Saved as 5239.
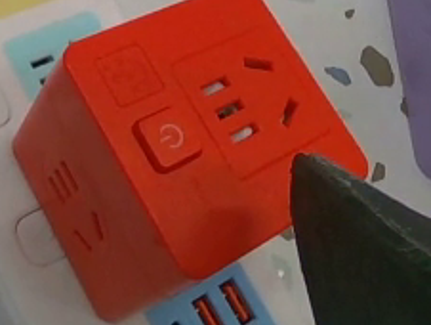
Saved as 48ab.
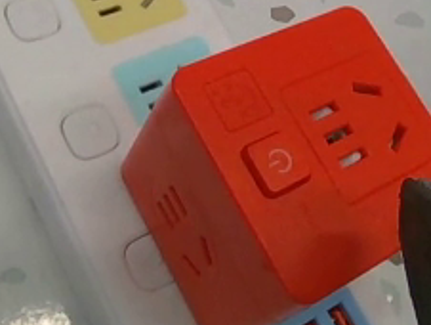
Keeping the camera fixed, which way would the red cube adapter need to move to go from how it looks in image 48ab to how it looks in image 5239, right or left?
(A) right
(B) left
(B)
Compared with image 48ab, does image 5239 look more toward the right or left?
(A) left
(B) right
(B)
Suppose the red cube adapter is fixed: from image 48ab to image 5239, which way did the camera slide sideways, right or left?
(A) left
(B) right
(B)
